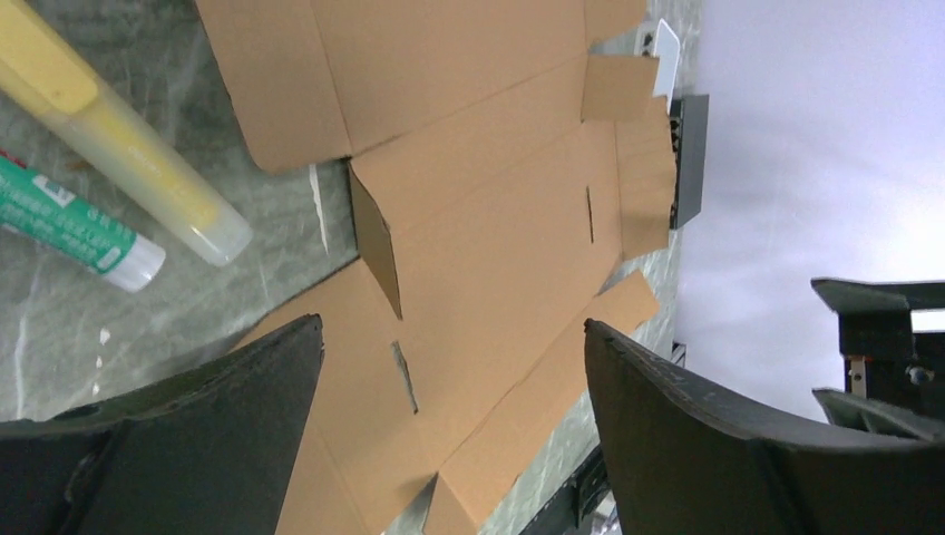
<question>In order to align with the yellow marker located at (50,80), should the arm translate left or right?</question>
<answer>left</answer>
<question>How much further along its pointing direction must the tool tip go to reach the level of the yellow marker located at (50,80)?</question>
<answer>roughly 6cm</answer>
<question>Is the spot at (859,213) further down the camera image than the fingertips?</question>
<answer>no</answer>
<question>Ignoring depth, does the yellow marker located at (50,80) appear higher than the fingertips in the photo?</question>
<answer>yes</answer>
